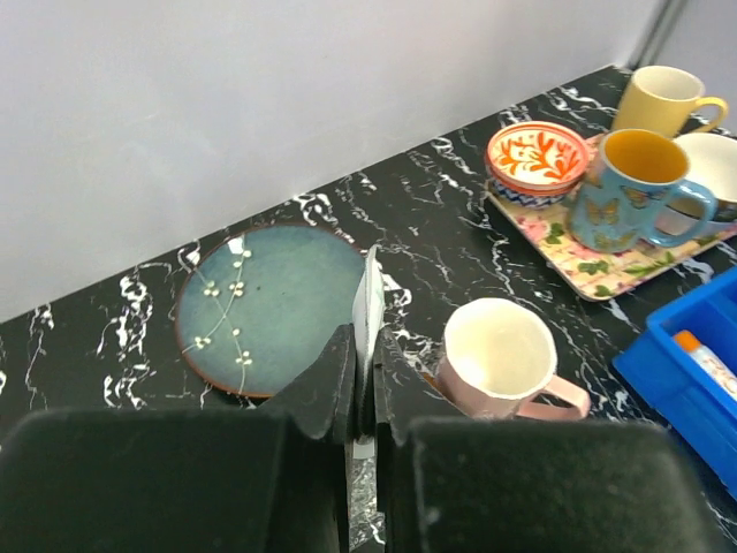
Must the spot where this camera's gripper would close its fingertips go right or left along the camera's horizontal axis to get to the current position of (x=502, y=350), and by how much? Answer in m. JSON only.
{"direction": "right", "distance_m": 0.102}

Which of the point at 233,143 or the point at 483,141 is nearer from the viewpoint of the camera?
the point at 233,143

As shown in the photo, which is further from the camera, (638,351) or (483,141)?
(483,141)

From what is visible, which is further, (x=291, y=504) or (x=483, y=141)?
(x=483, y=141)

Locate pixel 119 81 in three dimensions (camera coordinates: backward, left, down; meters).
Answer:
(-0.383, 0.216, -0.172)

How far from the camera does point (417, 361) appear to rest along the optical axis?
1.497 ft

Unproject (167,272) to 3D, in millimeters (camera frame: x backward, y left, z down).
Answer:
(-526, 238, -10)

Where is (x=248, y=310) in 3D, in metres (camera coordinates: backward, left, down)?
(-0.484, 0.131, 0.032)

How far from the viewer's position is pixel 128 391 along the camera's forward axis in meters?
0.44

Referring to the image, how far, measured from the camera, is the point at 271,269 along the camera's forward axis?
513mm

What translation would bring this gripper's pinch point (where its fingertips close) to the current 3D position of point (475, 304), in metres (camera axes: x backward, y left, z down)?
(-0.206, -0.085, 0.000)

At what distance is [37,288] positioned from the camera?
48.3cm

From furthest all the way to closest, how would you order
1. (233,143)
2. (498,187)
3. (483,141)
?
1. (483,141)
2. (498,187)
3. (233,143)

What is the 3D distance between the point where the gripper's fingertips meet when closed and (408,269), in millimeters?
378

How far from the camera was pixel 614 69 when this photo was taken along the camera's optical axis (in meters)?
0.76

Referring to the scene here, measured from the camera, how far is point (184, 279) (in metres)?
0.52

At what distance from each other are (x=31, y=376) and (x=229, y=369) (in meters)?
0.21

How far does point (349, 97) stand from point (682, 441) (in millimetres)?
490

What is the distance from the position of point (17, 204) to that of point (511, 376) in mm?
459

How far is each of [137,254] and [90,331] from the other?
3.92 inches

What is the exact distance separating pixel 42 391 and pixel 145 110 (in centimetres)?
29.6

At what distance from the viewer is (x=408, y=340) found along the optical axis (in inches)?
18.52

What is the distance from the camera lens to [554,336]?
18.49 inches

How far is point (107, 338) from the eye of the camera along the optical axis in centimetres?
47.7

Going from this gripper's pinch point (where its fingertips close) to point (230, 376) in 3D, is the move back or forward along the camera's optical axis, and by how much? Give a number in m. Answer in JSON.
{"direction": "forward", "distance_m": 0.281}

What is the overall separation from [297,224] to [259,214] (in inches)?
2.11

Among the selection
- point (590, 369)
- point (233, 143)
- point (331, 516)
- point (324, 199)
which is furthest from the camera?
point (324, 199)
